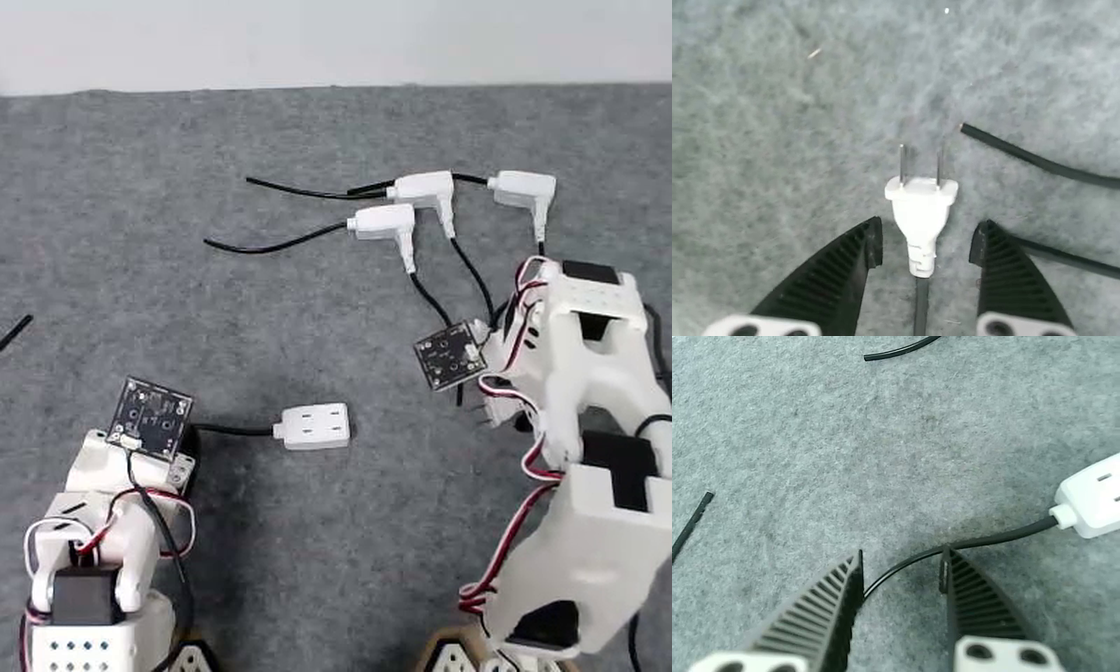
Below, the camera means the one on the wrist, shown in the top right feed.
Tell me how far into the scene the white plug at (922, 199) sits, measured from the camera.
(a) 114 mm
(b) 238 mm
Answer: a
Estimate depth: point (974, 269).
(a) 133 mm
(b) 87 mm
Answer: a
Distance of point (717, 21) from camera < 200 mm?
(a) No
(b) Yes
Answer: b
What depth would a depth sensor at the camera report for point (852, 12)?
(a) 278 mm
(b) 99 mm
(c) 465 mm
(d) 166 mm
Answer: b
